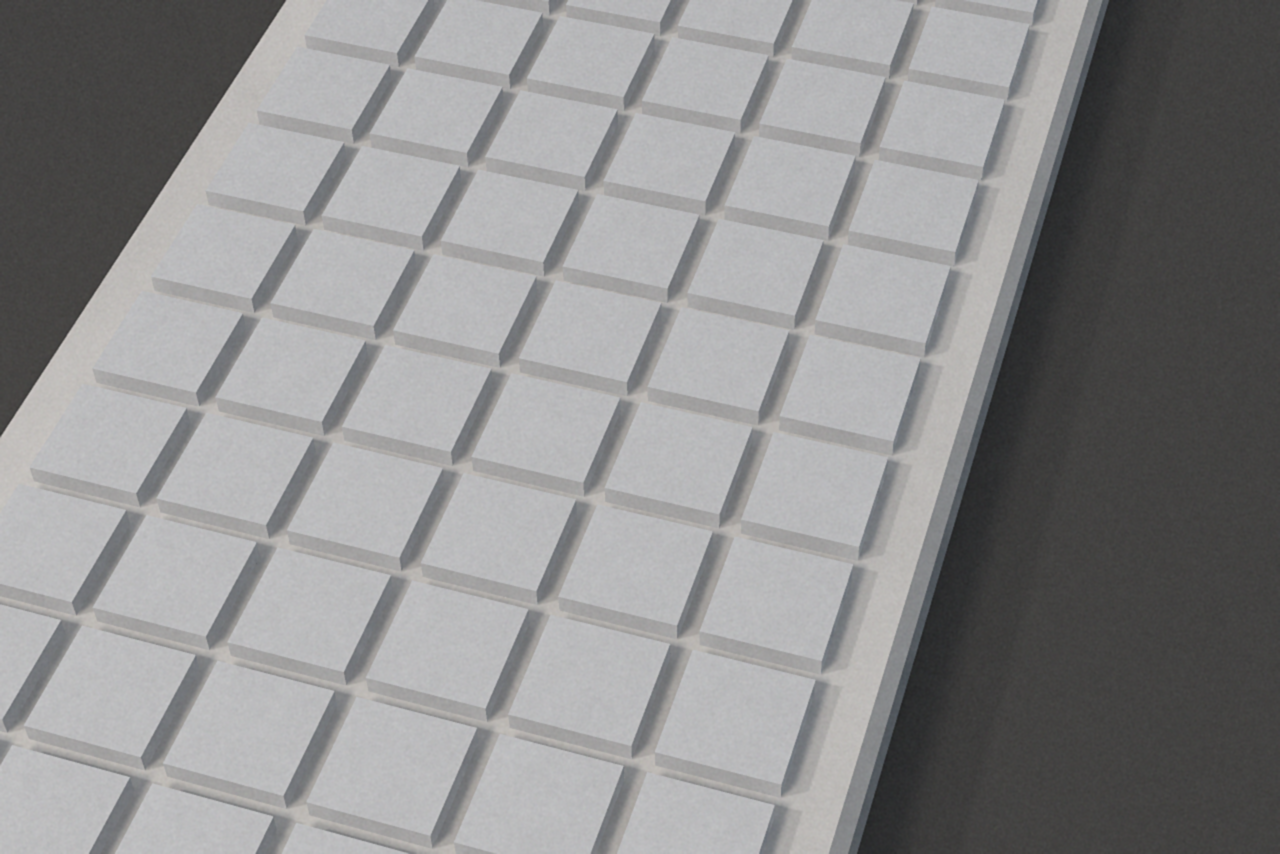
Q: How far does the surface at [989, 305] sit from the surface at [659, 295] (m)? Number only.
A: 0.048
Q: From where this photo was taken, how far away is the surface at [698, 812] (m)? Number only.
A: 0.280
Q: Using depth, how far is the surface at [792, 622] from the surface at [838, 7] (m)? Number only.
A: 0.123
